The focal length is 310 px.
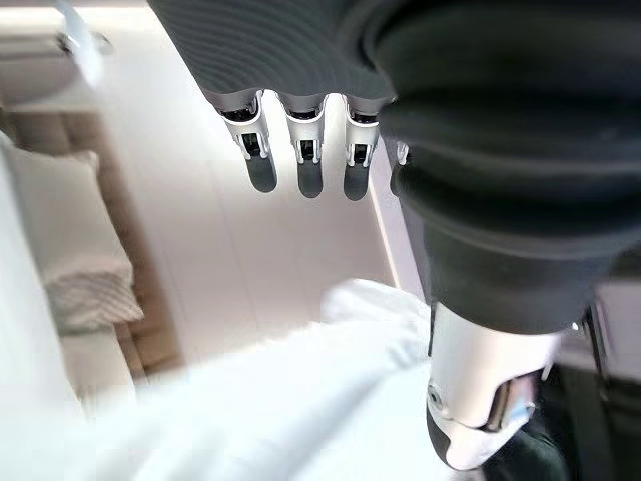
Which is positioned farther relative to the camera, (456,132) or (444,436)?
(444,436)

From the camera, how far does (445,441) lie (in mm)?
99

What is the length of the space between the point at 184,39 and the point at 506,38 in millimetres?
67

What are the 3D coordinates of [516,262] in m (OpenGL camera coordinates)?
(0.038, -0.001, -0.063)

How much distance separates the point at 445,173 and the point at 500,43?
0.073 feet

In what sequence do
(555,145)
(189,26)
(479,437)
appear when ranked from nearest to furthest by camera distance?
1. (555,145)
2. (189,26)
3. (479,437)

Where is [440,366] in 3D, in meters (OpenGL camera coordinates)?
(0.033, -0.031, -0.092)

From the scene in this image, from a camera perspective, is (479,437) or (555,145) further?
(479,437)

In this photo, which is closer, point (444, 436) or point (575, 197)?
point (575, 197)

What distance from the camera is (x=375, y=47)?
5.8 centimetres

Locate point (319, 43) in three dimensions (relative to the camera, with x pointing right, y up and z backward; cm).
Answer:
(-0.2, 4.4, -6.5)

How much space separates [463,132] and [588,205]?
25mm

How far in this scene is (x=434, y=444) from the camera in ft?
0.342

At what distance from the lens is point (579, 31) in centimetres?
4.0

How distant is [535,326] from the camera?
0.072 meters

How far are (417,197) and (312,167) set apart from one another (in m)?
0.121

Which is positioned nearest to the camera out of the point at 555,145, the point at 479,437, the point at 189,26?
the point at 555,145

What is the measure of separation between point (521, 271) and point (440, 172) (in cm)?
2.6

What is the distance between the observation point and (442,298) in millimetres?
81

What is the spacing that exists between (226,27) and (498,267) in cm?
7.6

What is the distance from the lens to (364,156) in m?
0.165

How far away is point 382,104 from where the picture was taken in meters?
0.116

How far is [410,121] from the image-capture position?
58mm
